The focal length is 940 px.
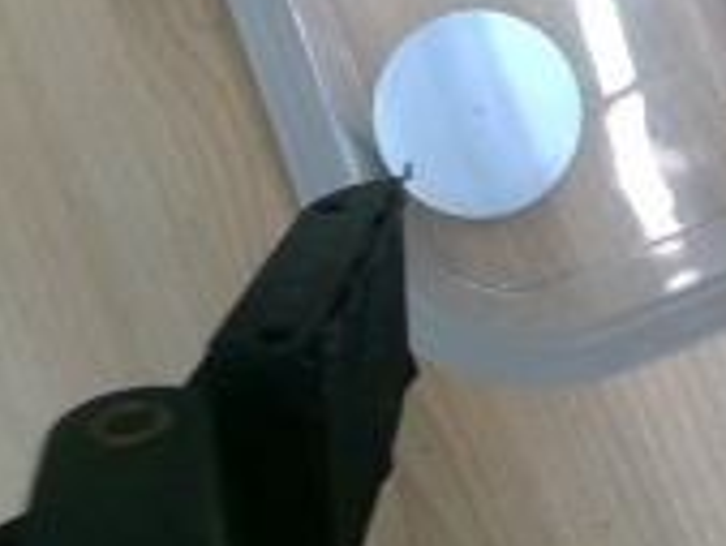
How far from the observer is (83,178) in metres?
0.242

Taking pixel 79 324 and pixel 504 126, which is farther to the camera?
pixel 79 324

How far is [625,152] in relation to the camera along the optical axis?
22.4cm

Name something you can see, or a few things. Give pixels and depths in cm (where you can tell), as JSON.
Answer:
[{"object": "white disc", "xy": [478, 109], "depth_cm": 17.6}, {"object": "box wall", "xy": [268, 40]}]

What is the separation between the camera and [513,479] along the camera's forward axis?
231 millimetres

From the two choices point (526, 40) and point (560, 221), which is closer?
point (526, 40)

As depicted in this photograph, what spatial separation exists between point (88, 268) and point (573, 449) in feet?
0.411

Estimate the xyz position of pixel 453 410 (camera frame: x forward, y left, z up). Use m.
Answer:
(0.233, -0.023, -0.033)

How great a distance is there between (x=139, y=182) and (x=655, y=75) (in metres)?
0.129

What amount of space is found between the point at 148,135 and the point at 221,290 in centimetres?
4.2

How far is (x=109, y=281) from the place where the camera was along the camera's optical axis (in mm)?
243

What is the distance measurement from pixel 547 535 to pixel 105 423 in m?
0.178

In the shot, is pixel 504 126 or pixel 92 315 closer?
pixel 504 126

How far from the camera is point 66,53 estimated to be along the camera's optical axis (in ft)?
0.793

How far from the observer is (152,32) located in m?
0.239

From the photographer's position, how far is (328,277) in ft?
0.272

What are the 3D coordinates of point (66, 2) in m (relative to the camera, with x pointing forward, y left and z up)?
(0.241, 0.071, 0.066)

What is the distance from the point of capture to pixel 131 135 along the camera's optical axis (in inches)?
9.47
